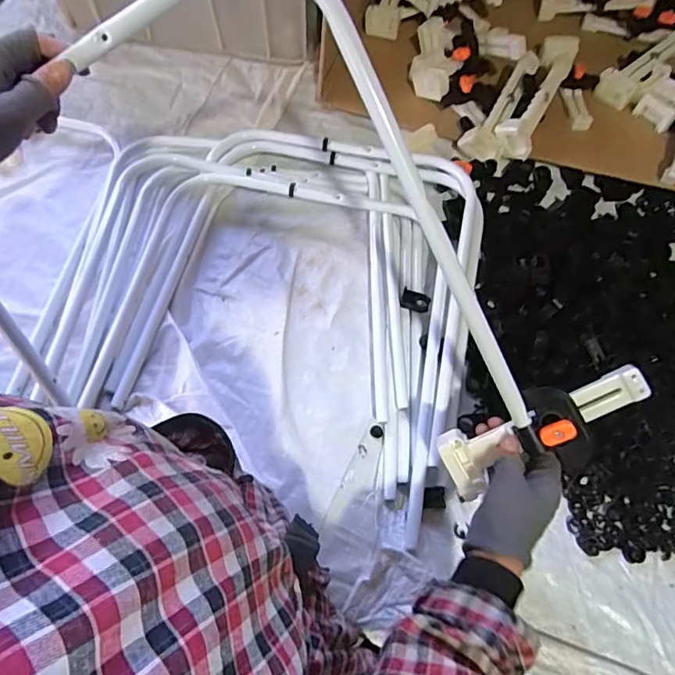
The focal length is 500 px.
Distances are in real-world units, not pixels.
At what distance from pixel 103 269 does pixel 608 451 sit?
71.9 centimetres

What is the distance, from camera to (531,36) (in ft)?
3.461

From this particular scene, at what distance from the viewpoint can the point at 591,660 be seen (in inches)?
21.29

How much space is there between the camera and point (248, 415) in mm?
645

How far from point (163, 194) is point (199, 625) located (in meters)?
0.686

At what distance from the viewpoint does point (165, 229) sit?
0.732m

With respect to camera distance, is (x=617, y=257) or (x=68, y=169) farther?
(x=68, y=169)

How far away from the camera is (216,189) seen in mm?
778

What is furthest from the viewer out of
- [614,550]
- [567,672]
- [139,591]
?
[614,550]

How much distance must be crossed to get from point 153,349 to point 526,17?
1.010 metres

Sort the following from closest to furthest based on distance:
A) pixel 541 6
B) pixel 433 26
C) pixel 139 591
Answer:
1. pixel 139 591
2. pixel 433 26
3. pixel 541 6

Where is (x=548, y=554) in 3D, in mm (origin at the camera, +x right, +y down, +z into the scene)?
(246, 253, 588)

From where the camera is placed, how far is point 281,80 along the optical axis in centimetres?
91.5

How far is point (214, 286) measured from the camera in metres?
0.733

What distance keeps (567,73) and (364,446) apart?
0.732 m

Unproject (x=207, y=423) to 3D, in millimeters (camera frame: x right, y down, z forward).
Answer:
(-122, 81, 473)

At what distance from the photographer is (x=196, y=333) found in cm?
69.3

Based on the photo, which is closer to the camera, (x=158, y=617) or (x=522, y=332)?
(x=158, y=617)

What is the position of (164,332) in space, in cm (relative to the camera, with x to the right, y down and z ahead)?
(-23.4, -0.7, 68.1)

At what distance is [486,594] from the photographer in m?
0.380

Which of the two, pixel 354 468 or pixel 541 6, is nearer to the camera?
pixel 354 468

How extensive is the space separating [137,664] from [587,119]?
38.93 inches

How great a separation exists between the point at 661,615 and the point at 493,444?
30.8cm
